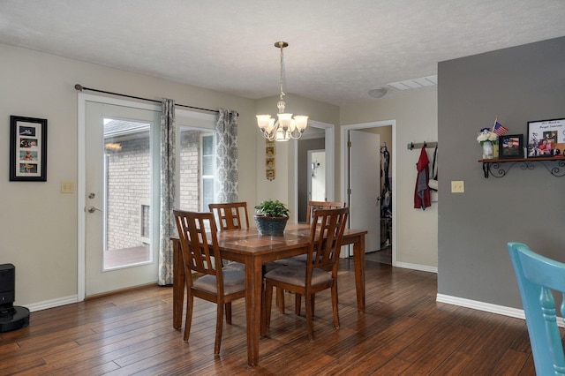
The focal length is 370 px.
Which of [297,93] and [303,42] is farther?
[297,93]

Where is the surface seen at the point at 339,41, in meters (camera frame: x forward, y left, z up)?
(3.23, -0.50, 1.28)

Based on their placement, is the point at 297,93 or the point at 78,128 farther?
the point at 297,93

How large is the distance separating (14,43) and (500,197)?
4.58 meters

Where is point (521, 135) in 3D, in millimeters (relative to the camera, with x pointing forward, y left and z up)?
(3250, -2099, 462)

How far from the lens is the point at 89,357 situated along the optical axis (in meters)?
2.50

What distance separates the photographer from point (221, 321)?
252 centimetres

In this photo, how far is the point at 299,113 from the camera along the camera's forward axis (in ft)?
17.0

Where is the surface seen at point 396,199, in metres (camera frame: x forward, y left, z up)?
(5.37, -1.66, -0.16)

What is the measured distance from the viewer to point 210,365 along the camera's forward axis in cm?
239

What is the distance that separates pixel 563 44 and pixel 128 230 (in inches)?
180

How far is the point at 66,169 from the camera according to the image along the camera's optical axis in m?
3.65

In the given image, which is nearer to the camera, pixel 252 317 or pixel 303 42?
pixel 252 317

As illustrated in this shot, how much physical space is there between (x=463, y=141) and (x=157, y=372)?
329 centimetres

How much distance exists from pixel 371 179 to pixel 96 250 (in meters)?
4.28

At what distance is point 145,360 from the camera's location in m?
2.46

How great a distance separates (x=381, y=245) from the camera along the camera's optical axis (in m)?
6.64

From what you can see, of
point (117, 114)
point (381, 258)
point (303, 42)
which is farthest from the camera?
point (381, 258)

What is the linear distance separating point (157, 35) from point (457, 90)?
9.34ft

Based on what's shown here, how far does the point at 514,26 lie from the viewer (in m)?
2.91

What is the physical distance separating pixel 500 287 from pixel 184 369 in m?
2.85

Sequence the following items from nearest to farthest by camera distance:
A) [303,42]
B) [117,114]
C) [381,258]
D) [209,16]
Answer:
1. [209,16]
2. [303,42]
3. [117,114]
4. [381,258]

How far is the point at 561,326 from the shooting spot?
3096mm
